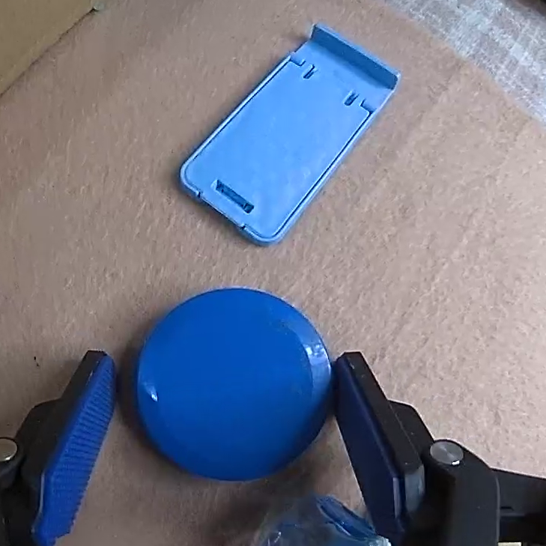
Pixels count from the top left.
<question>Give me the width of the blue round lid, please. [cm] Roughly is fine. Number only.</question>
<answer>5</answer>
